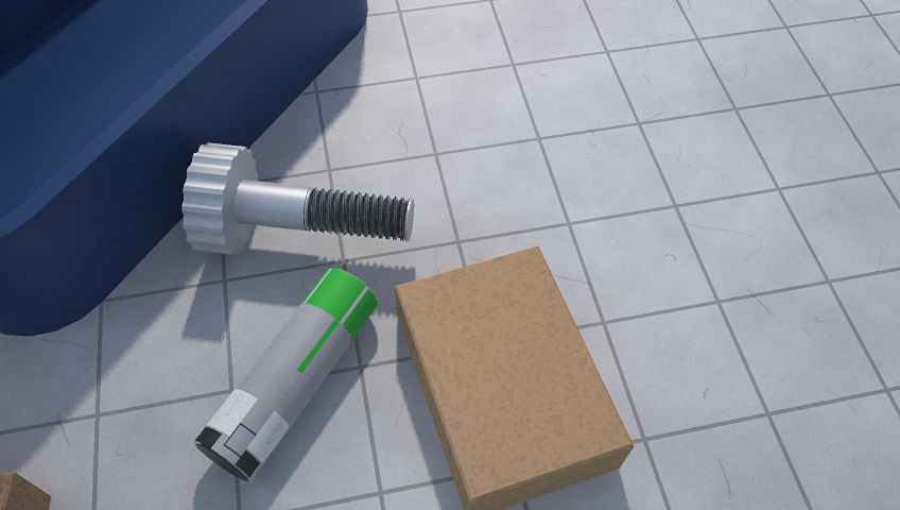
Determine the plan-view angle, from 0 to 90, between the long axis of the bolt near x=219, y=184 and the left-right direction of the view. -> approx. 7 deg
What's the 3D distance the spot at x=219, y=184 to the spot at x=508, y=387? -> approx. 4.5 in
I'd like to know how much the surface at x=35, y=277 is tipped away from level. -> approx. 90 deg
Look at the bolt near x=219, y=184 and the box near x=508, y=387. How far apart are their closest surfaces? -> approx. 0.7 in
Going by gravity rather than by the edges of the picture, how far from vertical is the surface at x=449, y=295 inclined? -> approx. 90 deg
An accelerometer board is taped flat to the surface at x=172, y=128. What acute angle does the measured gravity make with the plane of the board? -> approx. 0 deg
